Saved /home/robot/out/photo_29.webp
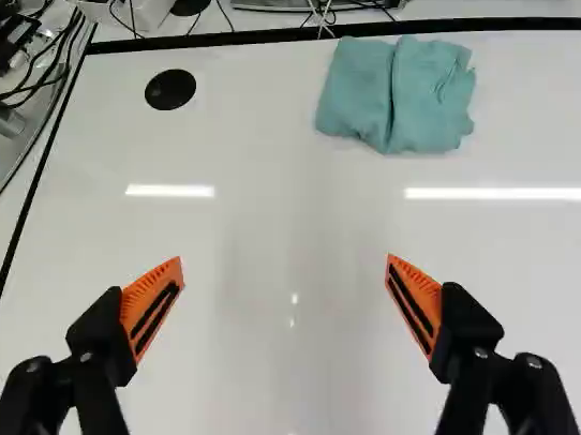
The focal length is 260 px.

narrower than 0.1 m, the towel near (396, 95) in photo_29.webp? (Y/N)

N

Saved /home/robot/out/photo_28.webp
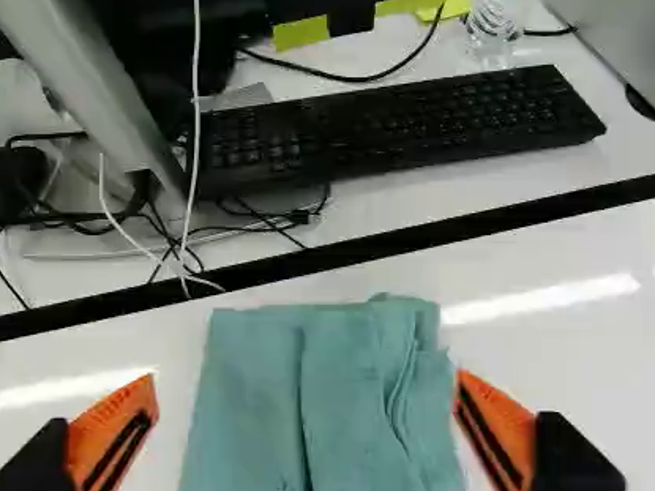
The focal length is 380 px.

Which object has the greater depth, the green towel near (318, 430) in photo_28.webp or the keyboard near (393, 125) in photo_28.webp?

the keyboard

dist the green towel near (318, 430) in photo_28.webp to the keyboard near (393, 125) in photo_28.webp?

0.319 m

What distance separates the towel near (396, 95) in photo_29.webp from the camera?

0.367 m

